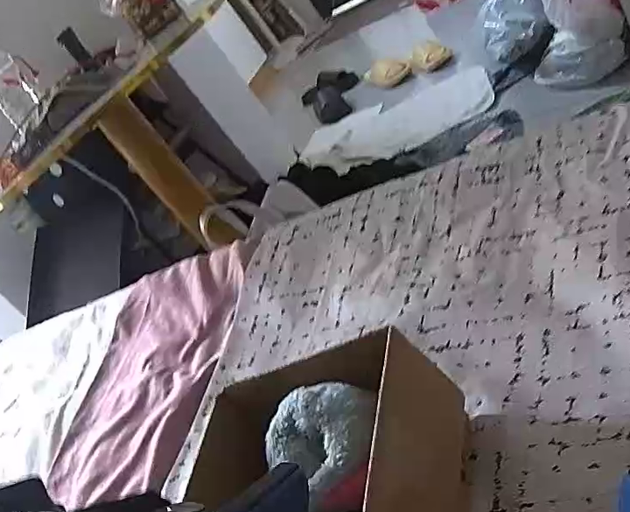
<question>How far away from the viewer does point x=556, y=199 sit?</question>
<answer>516 millimetres</answer>
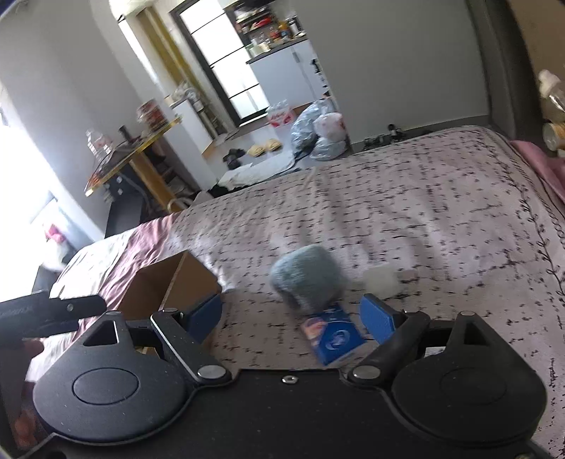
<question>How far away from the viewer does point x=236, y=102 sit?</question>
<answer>2966 millimetres</answer>
